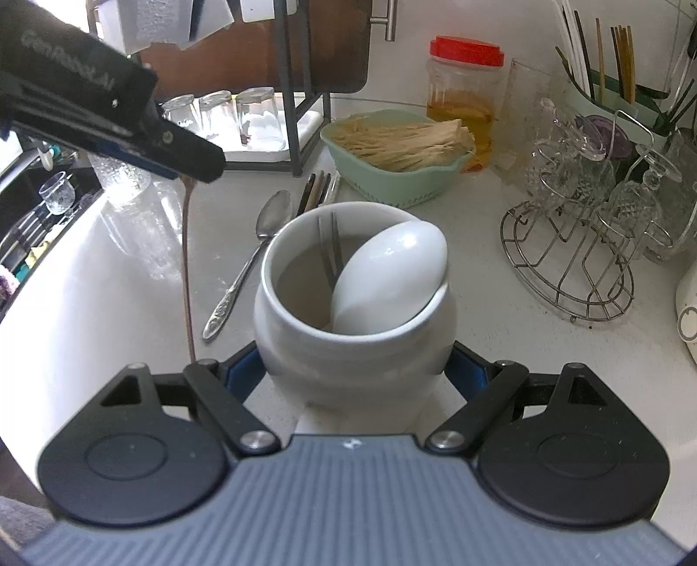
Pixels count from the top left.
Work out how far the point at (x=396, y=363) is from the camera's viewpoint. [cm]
8.8 centimetres.

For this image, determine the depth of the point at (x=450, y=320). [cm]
10.1 centimetres.

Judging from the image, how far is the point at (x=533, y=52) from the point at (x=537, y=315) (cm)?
34.9 centimetres.

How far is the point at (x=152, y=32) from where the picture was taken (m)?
0.256 metres.

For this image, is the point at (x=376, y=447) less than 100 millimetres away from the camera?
Yes.

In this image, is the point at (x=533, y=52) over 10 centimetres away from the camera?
Yes.

